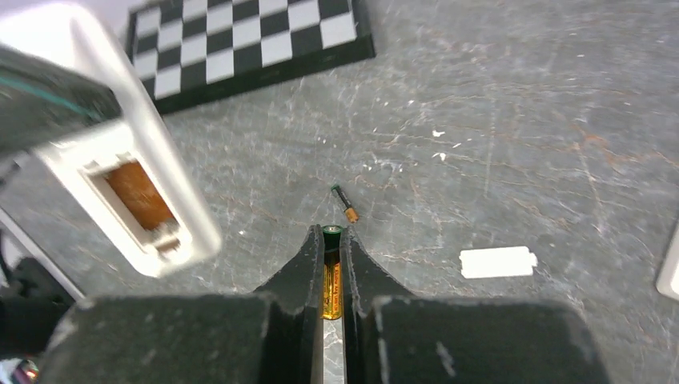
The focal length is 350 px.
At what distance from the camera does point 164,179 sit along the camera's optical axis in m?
0.162

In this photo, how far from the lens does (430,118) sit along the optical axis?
0.353 metres

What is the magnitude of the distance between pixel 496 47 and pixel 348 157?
19.1 cm

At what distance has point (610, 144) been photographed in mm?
303

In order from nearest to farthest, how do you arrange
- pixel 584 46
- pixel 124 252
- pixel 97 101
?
1. pixel 97 101
2. pixel 124 252
3. pixel 584 46

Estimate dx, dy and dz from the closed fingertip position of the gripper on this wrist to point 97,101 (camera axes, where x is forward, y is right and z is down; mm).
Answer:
(-21, -88, -51)

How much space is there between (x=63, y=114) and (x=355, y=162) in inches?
10.35

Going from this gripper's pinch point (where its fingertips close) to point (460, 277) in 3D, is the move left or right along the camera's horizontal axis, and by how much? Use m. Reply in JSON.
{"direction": "right", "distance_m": 0.109}

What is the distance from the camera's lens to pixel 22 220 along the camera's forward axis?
46.0 centimetres

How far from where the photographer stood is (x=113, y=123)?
0.463 feet

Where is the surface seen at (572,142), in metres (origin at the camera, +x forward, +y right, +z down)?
(0.311, 0.213, -0.046)

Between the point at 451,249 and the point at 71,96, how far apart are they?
0.939 ft

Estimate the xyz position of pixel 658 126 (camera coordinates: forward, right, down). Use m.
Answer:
(0.297, 0.278, -0.058)

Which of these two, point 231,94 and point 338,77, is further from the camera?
point 231,94

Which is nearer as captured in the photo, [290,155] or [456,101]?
[456,101]

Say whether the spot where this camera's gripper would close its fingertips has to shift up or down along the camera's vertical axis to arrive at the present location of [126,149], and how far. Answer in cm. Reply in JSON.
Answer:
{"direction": "up", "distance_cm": 3.6}

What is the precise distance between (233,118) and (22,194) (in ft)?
1.080

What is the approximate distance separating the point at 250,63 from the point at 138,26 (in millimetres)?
197

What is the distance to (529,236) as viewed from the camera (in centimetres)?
29.8

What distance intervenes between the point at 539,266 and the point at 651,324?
0.082m

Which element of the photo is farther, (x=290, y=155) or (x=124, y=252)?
(x=290, y=155)

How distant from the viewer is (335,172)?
36.2 centimetres

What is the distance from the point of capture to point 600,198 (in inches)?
11.51

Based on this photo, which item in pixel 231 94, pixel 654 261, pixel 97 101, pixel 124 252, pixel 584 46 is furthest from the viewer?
pixel 231 94

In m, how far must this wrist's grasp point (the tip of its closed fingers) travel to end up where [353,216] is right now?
0.188

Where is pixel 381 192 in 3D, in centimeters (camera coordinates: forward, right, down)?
(34.4, 4.3, -0.1)

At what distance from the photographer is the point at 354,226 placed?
0.341 meters
